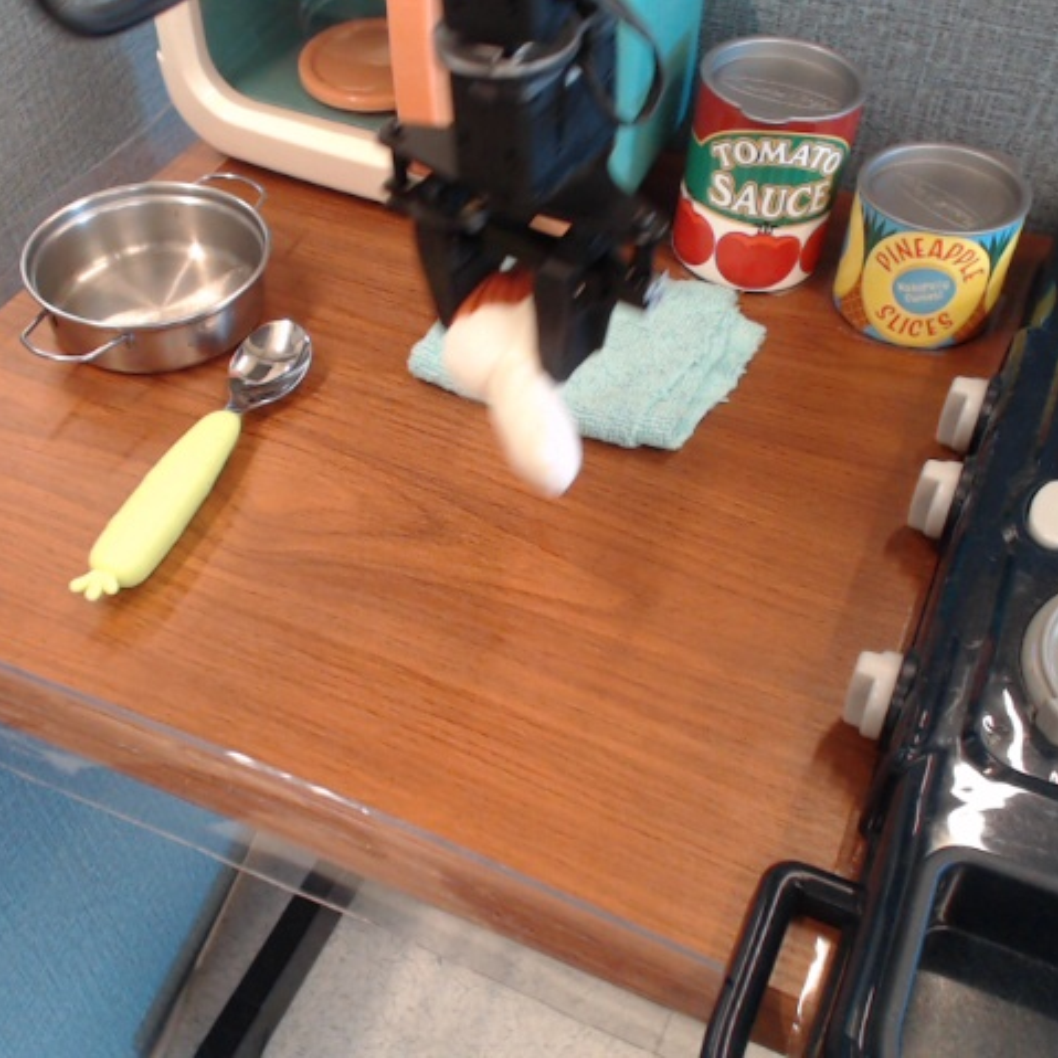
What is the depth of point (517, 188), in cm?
38.5
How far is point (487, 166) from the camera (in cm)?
38.8
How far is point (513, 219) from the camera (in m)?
0.42
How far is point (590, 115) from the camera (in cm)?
39.4
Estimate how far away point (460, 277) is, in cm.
43.2
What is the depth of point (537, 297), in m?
0.40
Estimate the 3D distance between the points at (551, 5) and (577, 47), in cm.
1.5
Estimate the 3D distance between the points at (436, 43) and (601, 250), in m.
0.08
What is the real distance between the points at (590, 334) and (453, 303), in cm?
4.6
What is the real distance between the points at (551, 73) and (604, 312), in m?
0.09
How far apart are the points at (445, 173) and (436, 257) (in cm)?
2.9
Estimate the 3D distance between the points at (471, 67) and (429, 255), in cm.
7.9
